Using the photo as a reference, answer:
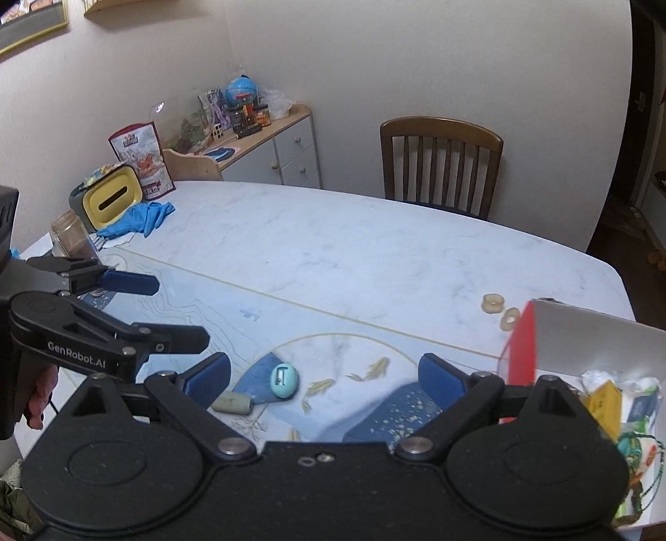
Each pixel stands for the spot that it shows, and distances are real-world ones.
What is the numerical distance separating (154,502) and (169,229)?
0.724 meters

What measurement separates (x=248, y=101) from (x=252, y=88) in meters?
0.088

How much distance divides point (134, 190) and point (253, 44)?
876 millimetres

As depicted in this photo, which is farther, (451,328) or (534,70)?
(534,70)

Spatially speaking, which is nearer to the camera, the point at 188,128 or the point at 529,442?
the point at 529,442

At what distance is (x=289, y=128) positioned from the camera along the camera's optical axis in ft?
3.547

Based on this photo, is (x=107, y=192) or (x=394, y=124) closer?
(x=107, y=192)

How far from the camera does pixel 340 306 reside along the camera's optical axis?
430 mm

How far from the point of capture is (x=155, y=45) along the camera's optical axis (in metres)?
0.722

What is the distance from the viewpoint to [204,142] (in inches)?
38.27

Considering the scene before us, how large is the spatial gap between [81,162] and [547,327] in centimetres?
111.0

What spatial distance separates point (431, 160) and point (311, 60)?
64.0cm

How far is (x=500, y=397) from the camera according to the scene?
0.078 meters

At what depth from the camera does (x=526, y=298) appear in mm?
394

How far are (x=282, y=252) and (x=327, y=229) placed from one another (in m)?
0.096

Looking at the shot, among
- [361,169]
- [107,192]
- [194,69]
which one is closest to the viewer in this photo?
[107,192]

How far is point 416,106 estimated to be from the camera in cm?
101.1

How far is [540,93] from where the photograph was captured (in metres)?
0.748

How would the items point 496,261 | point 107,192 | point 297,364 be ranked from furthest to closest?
point 107,192, point 496,261, point 297,364

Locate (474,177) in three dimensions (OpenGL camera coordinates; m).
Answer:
(0.557, 0.406, -1.033)

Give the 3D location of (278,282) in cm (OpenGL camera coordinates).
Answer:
(-7.6, 0.3, -47.9)

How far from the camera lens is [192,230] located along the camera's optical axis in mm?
631

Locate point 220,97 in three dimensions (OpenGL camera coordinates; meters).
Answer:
(-0.452, 0.789, -1.082)
